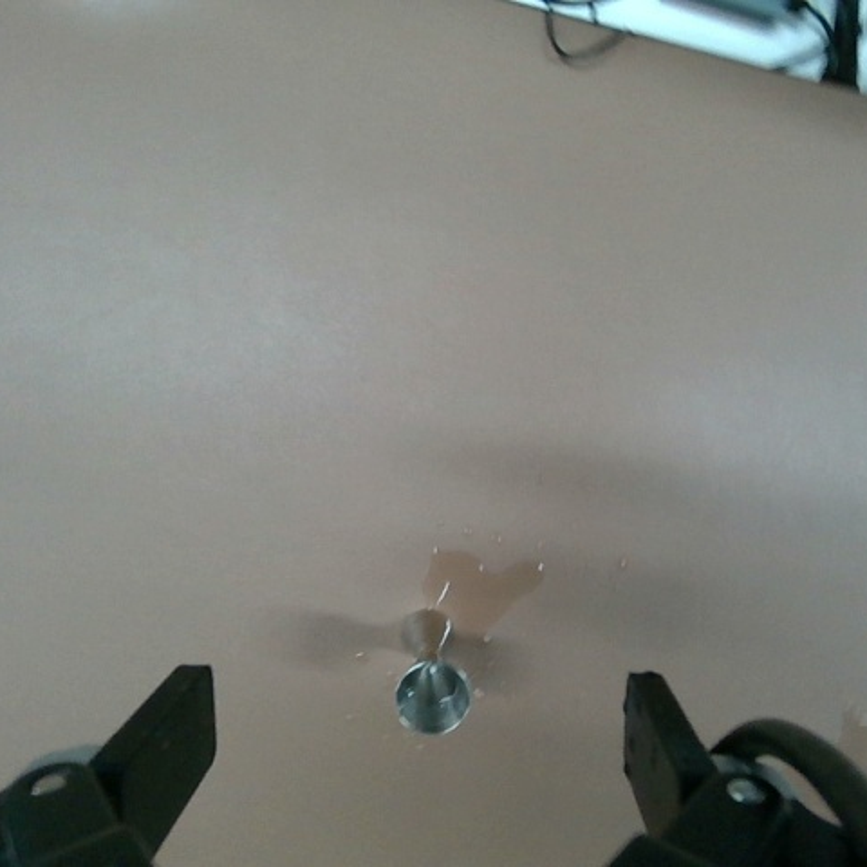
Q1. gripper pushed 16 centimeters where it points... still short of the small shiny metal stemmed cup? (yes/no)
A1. yes

